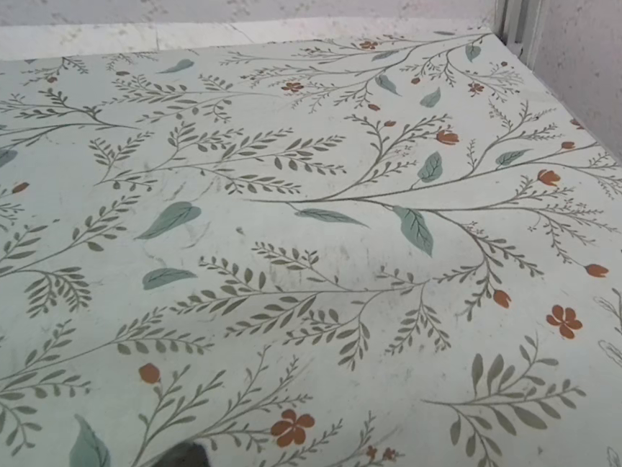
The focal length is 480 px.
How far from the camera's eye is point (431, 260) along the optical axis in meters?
0.246

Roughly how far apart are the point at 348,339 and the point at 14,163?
0.229 m

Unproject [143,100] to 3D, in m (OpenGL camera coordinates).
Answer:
(-0.110, 0.088, -0.376)

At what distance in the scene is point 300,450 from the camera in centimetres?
19.3

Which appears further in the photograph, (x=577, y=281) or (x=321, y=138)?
(x=321, y=138)

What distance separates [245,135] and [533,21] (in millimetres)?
310

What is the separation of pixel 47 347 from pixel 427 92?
0.268 m

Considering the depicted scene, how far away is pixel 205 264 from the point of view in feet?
0.861

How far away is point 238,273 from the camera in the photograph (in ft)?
0.840

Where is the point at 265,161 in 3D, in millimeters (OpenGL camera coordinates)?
(-25, 43, -317)

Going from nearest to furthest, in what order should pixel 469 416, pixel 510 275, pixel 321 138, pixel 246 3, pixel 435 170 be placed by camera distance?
1. pixel 469 416
2. pixel 510 275
3. pixel 435 170
4. pixel 321 138
5. pixel 246 3

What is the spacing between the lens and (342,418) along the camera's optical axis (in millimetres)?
198

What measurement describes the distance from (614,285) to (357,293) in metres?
0.131

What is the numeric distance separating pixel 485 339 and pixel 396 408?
0.050m

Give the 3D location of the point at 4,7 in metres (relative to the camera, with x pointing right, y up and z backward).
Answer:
(-0.231, 0.169, -0.450)

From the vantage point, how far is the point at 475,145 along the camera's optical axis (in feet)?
1.011

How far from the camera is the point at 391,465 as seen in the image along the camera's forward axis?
0.183 metres

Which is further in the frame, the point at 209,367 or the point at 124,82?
the point at 124,82

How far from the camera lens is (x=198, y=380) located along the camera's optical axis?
0.219 meters

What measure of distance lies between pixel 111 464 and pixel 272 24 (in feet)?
1.196

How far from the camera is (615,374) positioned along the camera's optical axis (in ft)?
0.619

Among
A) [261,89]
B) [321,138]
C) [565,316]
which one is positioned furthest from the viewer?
[261,89]

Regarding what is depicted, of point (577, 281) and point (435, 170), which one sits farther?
point (435, 170)
